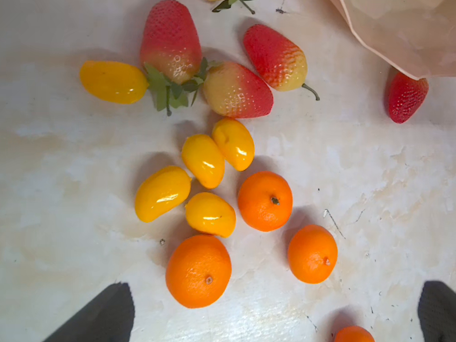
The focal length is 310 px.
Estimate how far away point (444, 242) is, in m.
0.358
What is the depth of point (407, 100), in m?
0.320
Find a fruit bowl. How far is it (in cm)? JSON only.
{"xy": [412, 22], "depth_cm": 35.0}
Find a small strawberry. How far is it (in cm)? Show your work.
Pixel: (276, 56)
Edge pixels: (264, 80), (301, 50)
Span in the image = sqrt((301 - 264)^2 + (80 - 50)^2) = 48 px
True span: about 3.8 cm
Distance = focal length * true span / span in the image = 310 * 3.8 / 48 = 24.5 cm
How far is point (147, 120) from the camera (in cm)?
21.4
